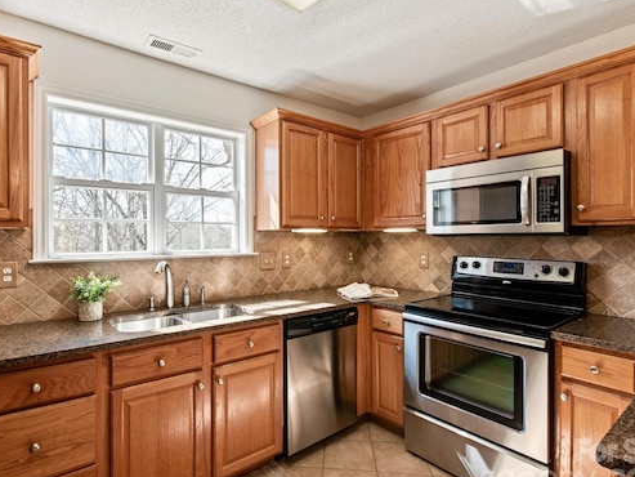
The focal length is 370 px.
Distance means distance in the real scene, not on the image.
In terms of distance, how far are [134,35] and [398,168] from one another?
2.02 m

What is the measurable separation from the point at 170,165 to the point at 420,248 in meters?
2.08

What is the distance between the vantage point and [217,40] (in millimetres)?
2186

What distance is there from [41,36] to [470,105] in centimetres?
259

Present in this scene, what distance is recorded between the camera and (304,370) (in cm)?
237

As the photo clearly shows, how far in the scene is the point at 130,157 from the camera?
7.89 ft

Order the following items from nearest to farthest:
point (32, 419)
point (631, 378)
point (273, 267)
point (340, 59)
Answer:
point (32, 419)
point (631, 378)
point (340, 59)
point (273, 267)

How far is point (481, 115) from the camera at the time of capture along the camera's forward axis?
2476 mm

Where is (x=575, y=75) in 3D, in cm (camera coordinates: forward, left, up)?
(209, -137, 87)

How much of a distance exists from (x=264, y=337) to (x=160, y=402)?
649 mm

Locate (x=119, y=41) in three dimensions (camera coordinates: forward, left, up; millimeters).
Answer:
(2172, 1194, 1179)

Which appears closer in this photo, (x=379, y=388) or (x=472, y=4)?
(x=472, y=4)

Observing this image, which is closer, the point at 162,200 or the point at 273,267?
the point at 162,200

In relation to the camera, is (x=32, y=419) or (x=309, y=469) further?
(x=309, y=469)

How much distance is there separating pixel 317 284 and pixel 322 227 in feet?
2.01

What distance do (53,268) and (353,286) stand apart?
202 centimetres

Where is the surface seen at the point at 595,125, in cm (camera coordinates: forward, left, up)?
(203, -144, 59)

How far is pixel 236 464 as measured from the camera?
2057 millimetres

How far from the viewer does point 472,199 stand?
2470 mm

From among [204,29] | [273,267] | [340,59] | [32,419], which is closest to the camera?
[32,419]

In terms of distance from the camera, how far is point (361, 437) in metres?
2.65

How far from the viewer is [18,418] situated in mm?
1375

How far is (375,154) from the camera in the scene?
317 centimetres
